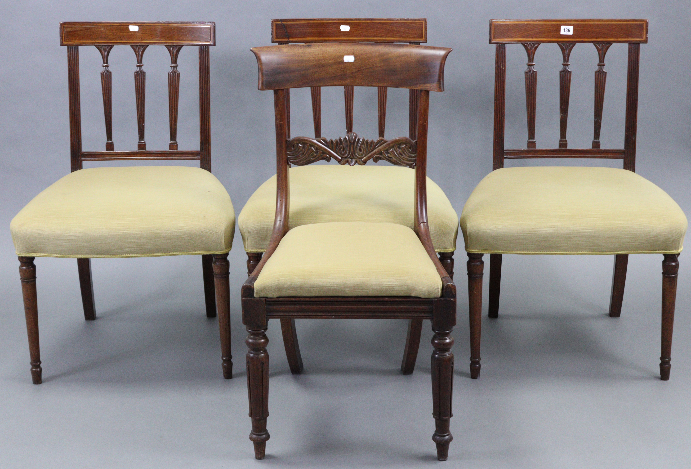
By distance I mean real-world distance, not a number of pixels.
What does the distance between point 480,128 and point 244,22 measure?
116 cm

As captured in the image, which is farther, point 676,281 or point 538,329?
point 538,329

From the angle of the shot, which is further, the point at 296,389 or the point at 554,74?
the point at 554,74

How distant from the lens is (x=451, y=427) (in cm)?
188

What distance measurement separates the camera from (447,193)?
11.0 ft

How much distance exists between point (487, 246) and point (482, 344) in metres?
0.49

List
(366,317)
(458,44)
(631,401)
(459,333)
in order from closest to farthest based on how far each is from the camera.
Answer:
1. (366,317)
2. (631,401)
3. (459,333)
4. (458,44)

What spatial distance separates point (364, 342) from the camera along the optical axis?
2.40m

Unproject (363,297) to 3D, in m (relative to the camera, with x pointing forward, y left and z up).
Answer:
(1.64, -0.04, -0.14)

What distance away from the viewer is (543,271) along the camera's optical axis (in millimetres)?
3031

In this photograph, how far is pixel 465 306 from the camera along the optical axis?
105 inches

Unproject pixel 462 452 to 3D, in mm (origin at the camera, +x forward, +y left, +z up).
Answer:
(1775, -288, -536)

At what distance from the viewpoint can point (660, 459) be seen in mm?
1732

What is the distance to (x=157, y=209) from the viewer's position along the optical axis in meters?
2.01

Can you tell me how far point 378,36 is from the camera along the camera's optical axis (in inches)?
101

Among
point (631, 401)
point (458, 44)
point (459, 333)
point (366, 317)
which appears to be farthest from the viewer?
point (458, 44)

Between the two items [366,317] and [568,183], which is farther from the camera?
[568,183]

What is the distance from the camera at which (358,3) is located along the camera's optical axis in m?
3.20

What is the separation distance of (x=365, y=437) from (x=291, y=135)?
1.30m

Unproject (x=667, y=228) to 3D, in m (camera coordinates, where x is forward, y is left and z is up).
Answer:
(1.98, -0.88, 0.02)

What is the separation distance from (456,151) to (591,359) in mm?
1320

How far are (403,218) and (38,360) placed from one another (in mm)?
1142

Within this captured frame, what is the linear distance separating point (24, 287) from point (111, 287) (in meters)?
0.84
